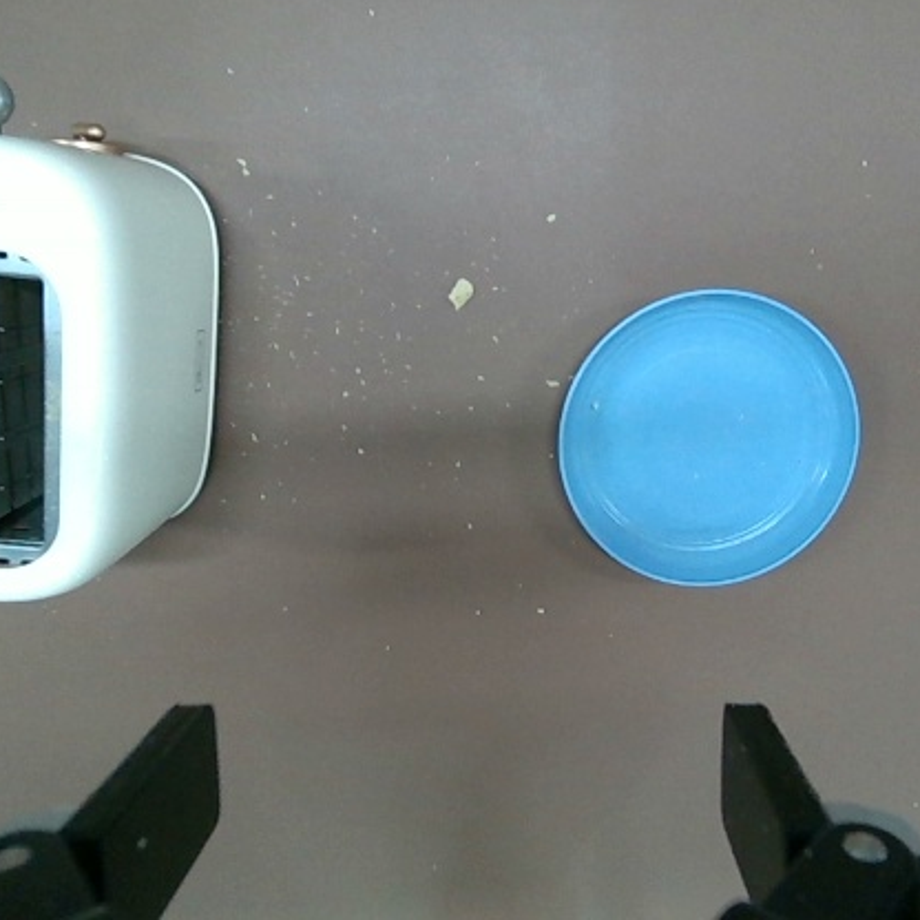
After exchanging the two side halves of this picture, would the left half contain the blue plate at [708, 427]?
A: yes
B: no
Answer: A
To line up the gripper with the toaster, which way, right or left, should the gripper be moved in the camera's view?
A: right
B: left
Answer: B
